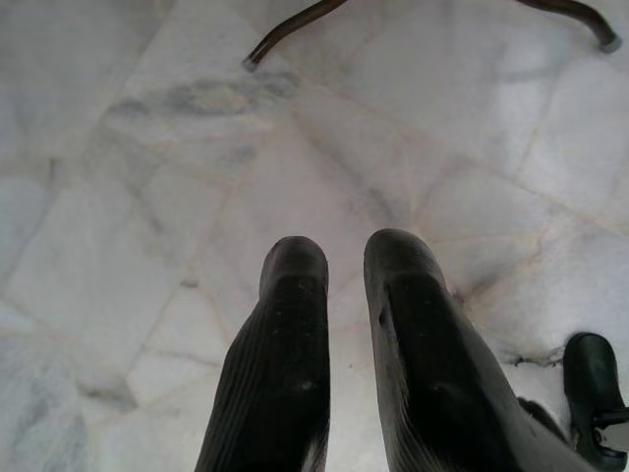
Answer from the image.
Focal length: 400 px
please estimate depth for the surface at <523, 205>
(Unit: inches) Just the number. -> 25.5
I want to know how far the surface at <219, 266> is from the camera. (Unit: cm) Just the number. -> 70.4
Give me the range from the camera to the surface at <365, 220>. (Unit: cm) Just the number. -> 67.5
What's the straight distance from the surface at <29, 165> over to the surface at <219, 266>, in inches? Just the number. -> 20.2
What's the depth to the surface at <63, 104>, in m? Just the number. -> 0.852
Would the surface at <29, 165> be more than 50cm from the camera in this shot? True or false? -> true
